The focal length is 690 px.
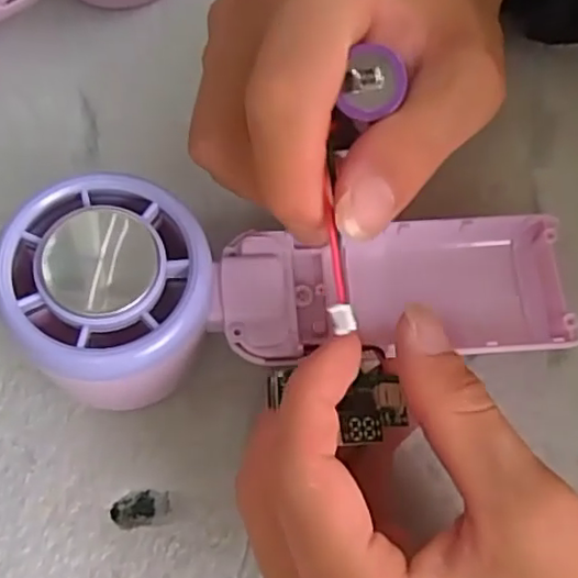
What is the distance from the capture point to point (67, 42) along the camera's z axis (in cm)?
26.4

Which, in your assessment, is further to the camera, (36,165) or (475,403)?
(36,165)

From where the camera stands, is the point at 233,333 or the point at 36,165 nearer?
the point at 233,333

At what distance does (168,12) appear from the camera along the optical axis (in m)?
0.267

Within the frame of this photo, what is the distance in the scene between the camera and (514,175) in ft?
0.819

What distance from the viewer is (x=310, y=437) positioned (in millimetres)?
157

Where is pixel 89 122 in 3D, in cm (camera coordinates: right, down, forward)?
(-7.4, -6.2, 25.4)

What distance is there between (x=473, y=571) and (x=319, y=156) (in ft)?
0.307

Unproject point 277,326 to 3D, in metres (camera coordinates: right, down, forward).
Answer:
(-0.003, 0.011, 0.199)

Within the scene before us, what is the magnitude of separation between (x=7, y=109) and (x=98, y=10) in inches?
2.16

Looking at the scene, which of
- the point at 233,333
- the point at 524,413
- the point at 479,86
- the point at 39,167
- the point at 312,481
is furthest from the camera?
the point at 39,167

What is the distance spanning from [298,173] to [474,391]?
6.7cm

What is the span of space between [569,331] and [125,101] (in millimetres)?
173

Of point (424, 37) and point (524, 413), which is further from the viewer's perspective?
point (524, 413)

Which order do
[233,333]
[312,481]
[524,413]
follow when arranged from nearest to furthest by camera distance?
[312,481]
[233,333]
[524,413]

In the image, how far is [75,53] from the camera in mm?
262

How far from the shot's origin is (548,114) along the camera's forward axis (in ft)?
0.854

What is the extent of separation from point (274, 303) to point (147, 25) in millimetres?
136

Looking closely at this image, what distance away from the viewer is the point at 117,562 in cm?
20.0

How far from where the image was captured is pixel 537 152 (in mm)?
254

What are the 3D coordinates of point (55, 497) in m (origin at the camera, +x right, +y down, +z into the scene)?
(-0.070, 0.062, 0.205)

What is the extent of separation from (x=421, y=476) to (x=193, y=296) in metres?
0.087

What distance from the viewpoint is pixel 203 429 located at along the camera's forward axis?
0.711ft
